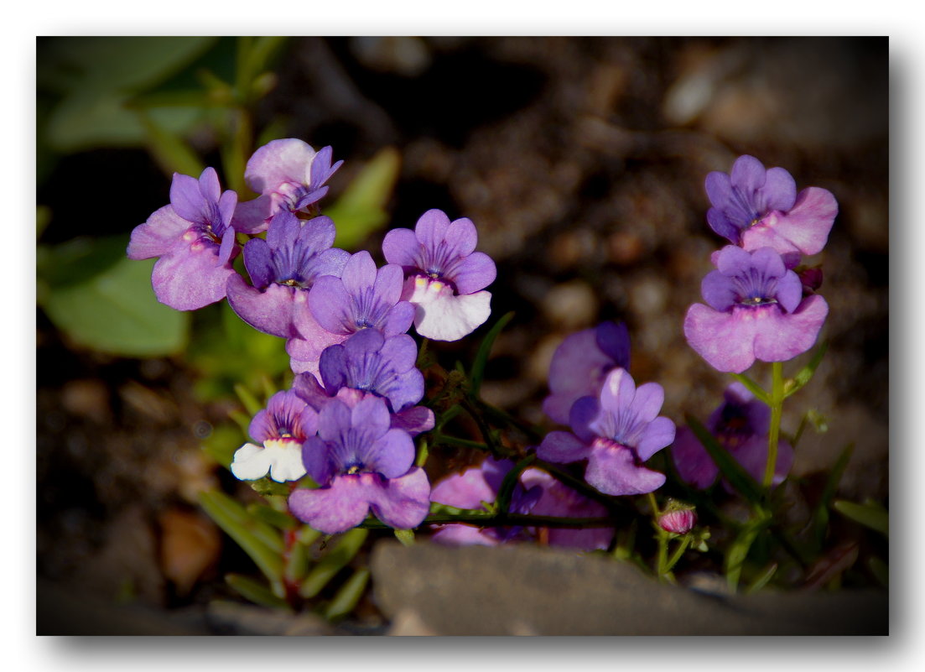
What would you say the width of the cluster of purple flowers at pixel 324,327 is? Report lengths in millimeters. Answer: To fit around the cluster of purple flowers at pixel 324,327, the fingers should spread 44 millimeters.
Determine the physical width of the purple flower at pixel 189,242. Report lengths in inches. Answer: To grasp the purple flower at pixel 189,242, the gripper must open about 0.8 inches.
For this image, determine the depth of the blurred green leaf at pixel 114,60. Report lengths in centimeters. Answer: The z-distance from the camera to the blurred green leaf at pixel 114,60 is 23.9 centimeters.
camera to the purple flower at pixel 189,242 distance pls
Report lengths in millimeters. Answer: The distance between the lens and the purple flower at pixel 189,242 is 179 millimeters.
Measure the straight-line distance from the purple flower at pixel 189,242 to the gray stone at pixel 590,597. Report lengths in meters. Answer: As the crow flies, the purple flower at pixel 189,242 to the gray stone at pixel 590,597 is 0.086 meters.
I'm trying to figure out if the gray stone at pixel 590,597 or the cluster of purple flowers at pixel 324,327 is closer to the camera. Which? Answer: Comparing the gray stone at pixel 590,597 with the cluster of purple flowers at pixel 324,327, the nearer to the camera is the cluster of purple flowers.
